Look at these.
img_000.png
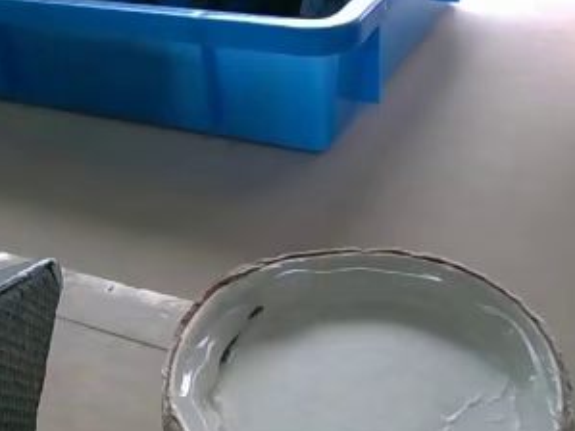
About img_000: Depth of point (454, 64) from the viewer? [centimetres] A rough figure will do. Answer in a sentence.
It's roughly 39 cm from the lens.
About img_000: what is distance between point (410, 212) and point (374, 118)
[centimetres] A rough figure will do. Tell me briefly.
8 cm
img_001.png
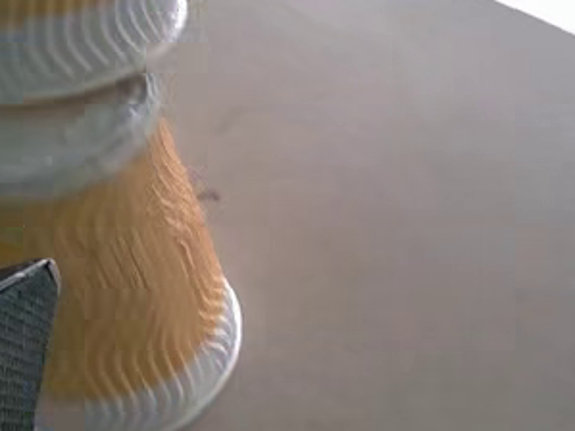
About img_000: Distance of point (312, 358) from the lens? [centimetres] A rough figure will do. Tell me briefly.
Around 9 cm.
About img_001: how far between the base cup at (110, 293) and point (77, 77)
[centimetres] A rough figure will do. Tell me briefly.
approx 5 cm
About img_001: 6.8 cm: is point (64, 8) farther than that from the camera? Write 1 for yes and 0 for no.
1
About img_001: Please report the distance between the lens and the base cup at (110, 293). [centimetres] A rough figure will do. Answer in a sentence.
That's 17 cm.
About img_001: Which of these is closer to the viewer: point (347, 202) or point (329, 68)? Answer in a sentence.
That would be point (347, 202).
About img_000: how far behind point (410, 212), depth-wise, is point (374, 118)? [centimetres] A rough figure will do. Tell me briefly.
by 6 cm
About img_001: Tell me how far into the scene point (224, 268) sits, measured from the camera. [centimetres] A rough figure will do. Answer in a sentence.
Its depth is about 24 cm.
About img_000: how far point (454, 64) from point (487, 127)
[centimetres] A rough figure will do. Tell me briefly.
Around 7 cm.
